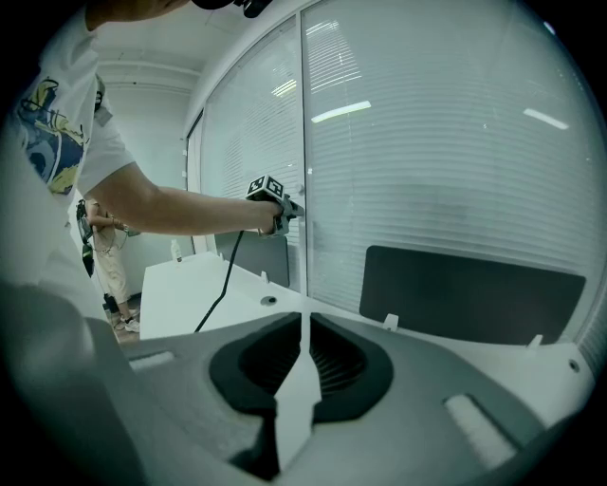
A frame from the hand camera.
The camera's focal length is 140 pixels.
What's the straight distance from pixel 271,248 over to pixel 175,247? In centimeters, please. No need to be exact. Somewhere around 98 cm.
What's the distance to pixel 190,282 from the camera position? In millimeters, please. The camera is 670 mm from pixel 190,282.
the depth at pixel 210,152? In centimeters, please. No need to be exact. Its depth is about 99 cm.
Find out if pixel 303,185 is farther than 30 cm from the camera yep
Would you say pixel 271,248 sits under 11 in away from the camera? nope
